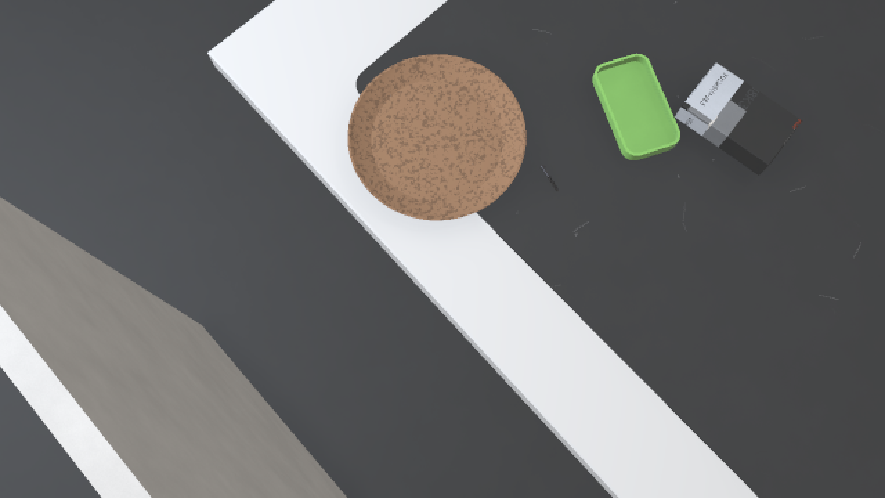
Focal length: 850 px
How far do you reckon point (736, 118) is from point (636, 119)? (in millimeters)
82 mm
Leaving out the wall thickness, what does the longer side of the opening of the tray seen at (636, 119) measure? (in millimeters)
85 mm
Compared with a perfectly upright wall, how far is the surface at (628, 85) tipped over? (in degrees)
90 degrees
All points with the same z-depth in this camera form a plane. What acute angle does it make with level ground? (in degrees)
15 degrees
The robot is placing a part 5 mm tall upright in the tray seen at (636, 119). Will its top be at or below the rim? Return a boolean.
true
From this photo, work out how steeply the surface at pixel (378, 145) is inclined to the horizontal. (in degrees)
1 degree
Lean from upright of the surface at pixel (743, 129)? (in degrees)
90 degrees
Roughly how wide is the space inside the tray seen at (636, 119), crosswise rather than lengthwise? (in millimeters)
46 mm
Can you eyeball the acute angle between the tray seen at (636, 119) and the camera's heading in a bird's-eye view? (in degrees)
18 degrees
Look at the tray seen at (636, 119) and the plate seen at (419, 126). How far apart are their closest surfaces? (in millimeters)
71 mm
